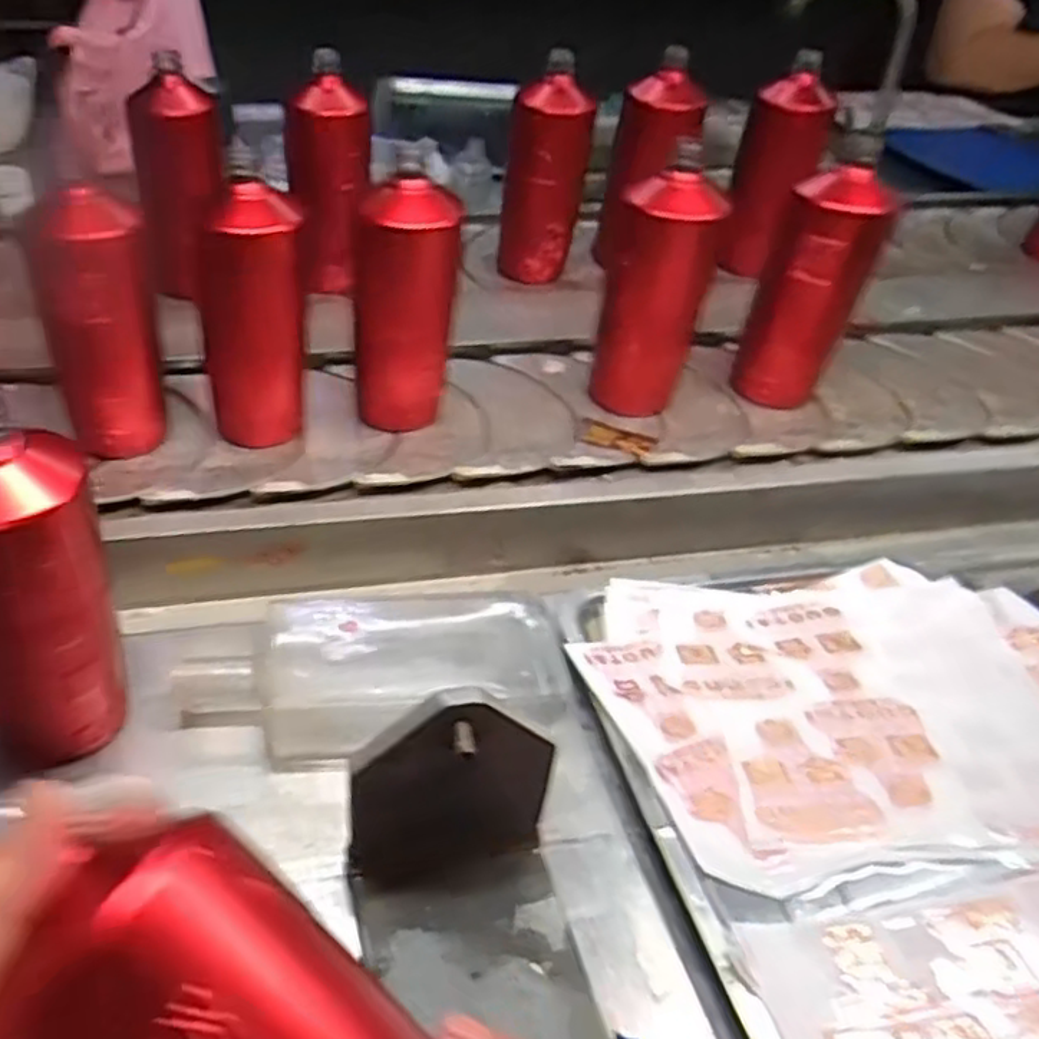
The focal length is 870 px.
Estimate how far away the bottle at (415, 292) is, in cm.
65.4
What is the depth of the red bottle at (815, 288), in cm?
68.5
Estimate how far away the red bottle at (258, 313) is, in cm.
63.6
